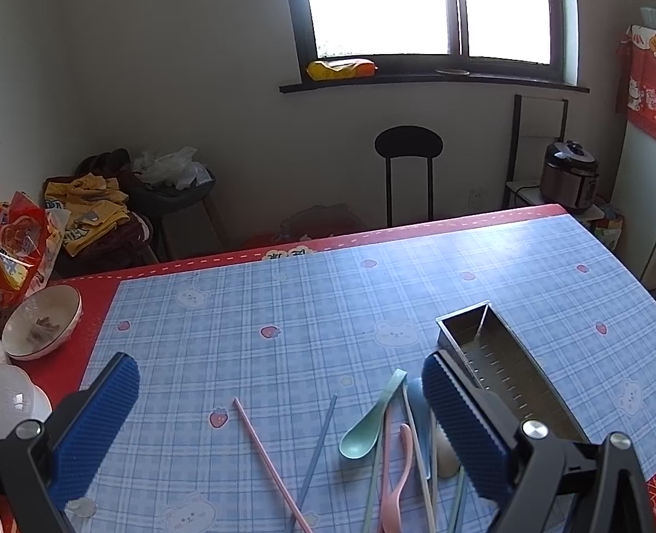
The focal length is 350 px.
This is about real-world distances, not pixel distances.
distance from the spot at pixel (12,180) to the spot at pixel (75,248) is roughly 289mm
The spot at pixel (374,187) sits 1436mm from the camera.
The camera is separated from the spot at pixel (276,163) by 1300mm.
